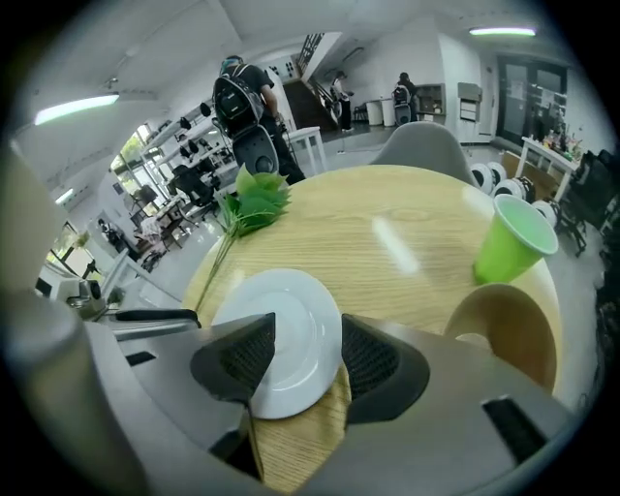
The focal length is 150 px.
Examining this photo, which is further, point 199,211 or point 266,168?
point 199,211

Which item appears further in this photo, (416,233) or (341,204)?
(341,204)

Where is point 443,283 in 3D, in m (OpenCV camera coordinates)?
(0.138, 0.039, 0.119)

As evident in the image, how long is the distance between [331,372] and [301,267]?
0.396ft

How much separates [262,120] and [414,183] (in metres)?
1.105

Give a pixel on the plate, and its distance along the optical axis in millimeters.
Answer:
(302,339), 124 millimeters

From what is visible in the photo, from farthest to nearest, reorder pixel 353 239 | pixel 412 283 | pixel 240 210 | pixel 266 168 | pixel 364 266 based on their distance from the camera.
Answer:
1. pixel 266 168
2. pixel 240 210
3. pixel 353 239
4. pixel 364 266
5. pixel 412 283

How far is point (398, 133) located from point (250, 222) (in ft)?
2.193

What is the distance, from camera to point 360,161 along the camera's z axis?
88.22 inches

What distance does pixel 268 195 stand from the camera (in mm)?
251

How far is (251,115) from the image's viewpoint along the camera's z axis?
78.2 cm

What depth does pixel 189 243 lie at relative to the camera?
2088 millimetres

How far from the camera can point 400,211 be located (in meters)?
0.204

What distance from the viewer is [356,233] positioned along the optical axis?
19.9 cm

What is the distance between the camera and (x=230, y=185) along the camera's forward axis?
278.3 cm

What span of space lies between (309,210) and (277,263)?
12.2cm

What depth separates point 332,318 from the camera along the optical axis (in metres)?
0.128

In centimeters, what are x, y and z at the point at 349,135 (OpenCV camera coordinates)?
(90.5, -254.8, 285.9)
